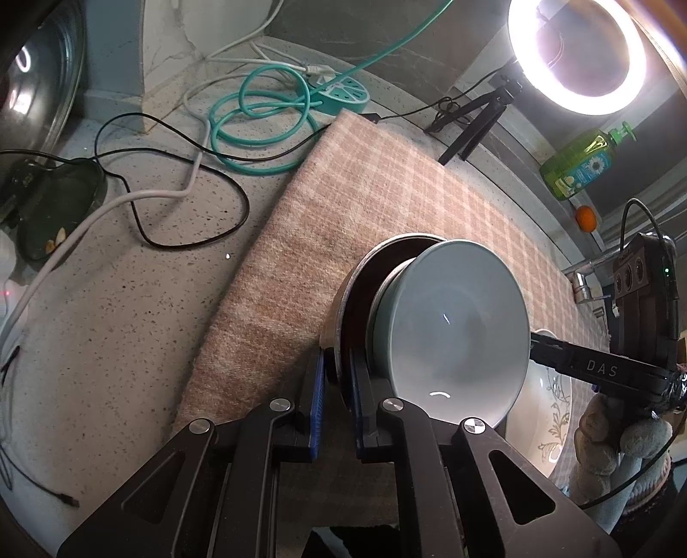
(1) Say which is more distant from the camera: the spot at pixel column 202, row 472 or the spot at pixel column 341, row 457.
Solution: The spot at pixel column 341, row 457
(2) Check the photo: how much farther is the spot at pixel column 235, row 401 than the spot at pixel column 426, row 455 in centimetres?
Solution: 9.5 centimetres
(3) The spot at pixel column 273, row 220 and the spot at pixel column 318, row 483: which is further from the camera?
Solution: The spot at pixel column 273, row 220
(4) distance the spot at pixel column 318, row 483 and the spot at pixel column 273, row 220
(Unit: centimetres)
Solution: 20.2 centimetres
